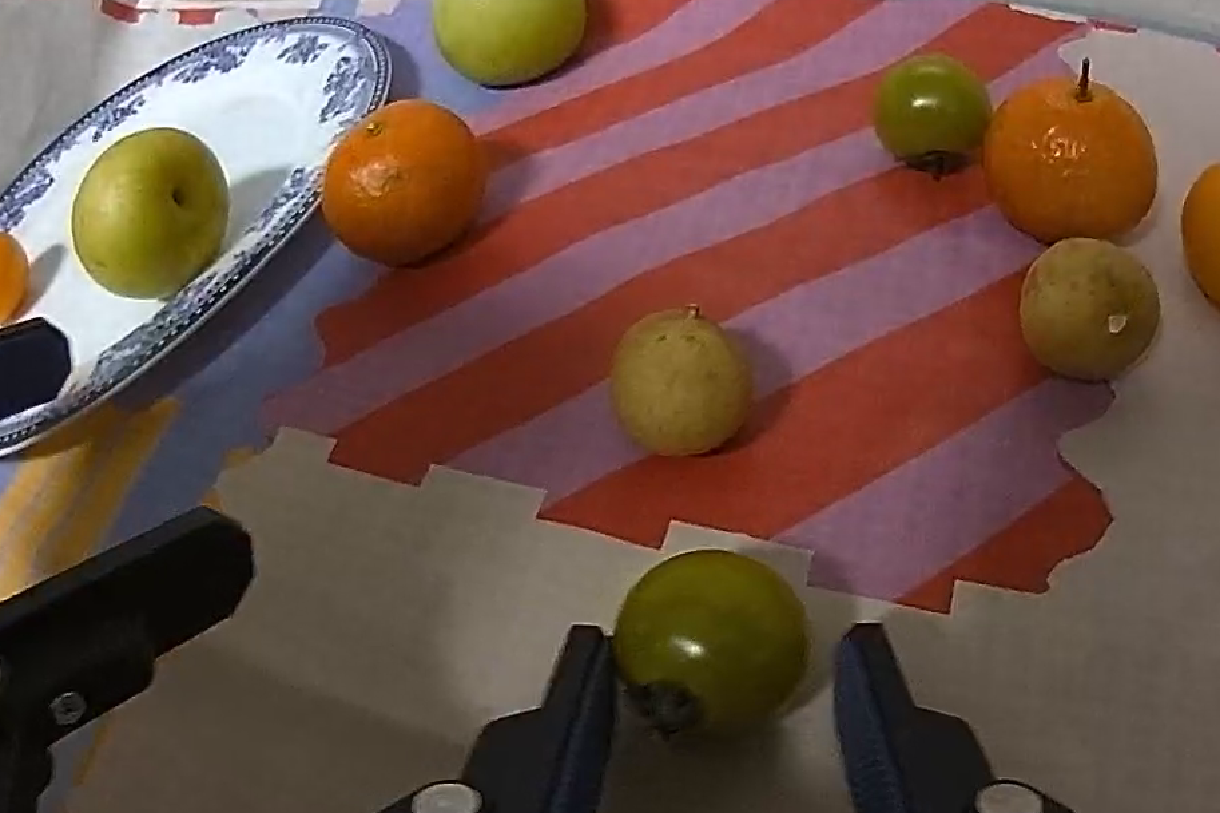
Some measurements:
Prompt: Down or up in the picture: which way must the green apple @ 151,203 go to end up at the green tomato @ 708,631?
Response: down

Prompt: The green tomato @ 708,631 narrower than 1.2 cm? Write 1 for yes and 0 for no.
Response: 0

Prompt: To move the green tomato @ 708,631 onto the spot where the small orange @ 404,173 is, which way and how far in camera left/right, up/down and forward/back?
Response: left by 7 cm, up by 9 cm, forward by 6 cm

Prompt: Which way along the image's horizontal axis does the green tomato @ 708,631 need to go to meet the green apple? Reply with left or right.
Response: left

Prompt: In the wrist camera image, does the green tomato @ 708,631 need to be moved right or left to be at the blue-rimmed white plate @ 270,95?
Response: left

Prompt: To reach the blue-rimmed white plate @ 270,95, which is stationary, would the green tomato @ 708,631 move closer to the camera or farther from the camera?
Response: farther

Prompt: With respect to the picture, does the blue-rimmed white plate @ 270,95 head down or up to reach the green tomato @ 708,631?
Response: down

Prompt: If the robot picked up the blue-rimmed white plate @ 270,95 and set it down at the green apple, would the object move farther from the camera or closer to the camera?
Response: closer

